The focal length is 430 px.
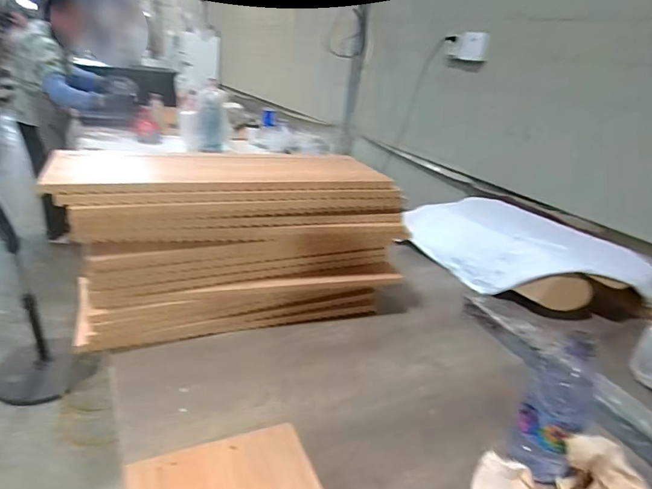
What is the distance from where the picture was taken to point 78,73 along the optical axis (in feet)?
8.058

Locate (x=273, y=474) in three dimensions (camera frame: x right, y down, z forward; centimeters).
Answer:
(-5.7, 24.6, 46.3)

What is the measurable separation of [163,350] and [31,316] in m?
1.283

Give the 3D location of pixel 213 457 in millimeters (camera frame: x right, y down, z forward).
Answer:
(-124, 235, 477)

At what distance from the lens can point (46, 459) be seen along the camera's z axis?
1380 millimetres

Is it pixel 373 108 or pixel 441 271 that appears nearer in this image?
pixel 441 271

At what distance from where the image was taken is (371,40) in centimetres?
174.0

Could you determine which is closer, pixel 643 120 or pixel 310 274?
pixel 310 274

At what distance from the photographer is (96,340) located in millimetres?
635

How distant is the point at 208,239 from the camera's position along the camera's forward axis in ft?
2.180

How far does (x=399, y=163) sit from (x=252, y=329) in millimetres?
1033

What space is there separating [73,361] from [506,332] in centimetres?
161.3

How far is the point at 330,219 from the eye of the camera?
72.8cm

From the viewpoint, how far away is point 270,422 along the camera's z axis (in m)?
0.570

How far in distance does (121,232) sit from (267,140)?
1.584m

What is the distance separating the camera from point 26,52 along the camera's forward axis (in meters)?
2.109

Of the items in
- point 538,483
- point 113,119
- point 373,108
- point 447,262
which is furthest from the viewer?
point 113,119

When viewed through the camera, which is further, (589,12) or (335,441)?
(589,12)

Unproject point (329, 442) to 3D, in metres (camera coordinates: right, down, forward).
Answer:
(0.004, 0.252, 0.551)

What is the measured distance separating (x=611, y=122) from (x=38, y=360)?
2118 millimetres

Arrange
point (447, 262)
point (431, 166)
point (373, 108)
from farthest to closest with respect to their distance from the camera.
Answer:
point (373, 108)
point (431, 166)
point (447, 262)

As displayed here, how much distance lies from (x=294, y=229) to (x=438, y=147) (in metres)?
1.015

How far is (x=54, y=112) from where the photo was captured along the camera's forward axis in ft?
7.304
